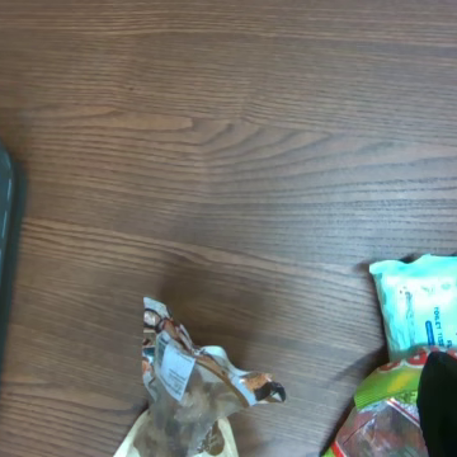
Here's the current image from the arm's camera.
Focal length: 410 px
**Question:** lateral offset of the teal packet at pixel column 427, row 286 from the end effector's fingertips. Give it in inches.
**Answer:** 7.2 to the right

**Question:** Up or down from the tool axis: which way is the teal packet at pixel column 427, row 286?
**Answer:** down

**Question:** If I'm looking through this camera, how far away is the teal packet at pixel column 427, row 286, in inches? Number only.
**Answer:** 12.8

